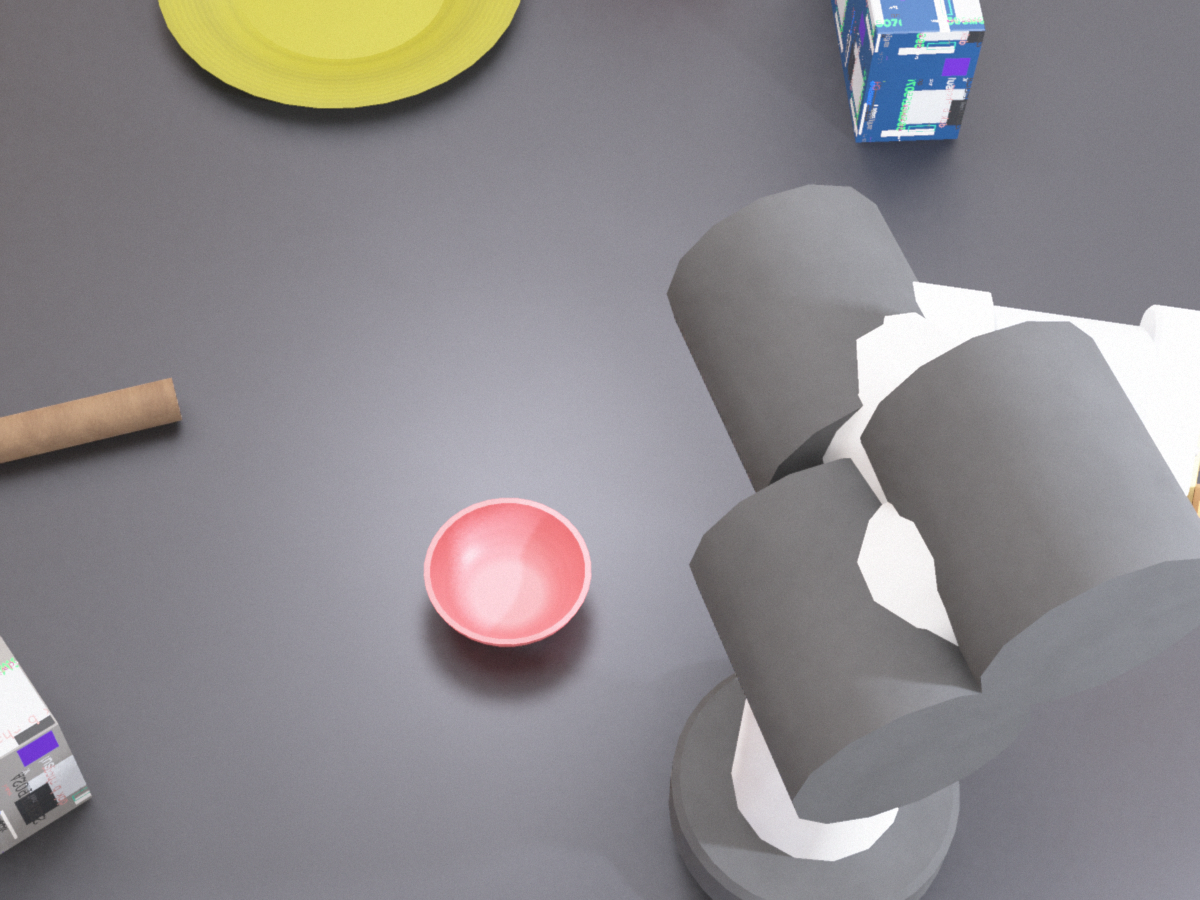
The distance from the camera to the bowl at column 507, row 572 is 1.13 m.
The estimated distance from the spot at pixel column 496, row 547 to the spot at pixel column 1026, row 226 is 0.39 m.
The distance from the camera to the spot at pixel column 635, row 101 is 1.32 m.
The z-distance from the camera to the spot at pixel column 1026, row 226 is 1.27 m.
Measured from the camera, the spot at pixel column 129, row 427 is 1.16 m away.
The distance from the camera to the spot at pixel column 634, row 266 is 1.25 m.
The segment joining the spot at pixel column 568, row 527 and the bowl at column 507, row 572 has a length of 0.04 m.
